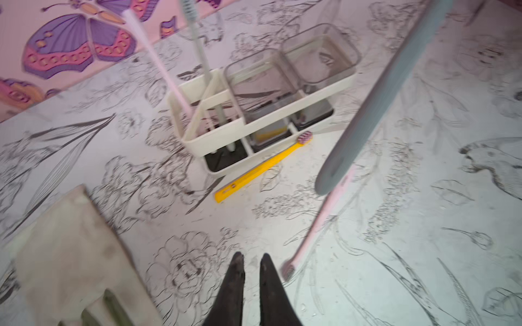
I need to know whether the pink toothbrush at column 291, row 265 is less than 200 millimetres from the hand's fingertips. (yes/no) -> yes
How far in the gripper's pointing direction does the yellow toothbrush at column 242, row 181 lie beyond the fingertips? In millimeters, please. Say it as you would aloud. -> one hundred seventy-three millimetres
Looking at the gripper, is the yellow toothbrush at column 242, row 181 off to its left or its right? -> left
